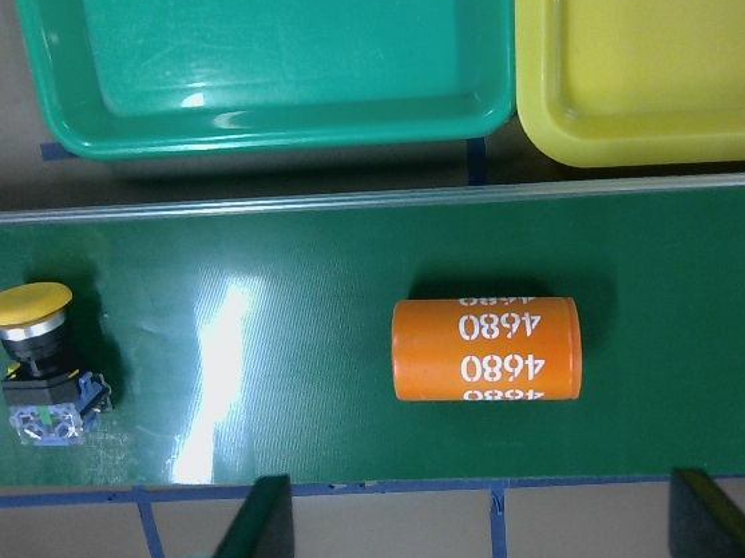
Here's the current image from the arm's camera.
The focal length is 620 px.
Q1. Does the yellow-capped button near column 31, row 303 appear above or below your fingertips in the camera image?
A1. Above.

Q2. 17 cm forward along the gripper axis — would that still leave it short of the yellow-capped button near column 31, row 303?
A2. No.

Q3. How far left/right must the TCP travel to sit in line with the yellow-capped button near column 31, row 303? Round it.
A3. Left 20 cm.

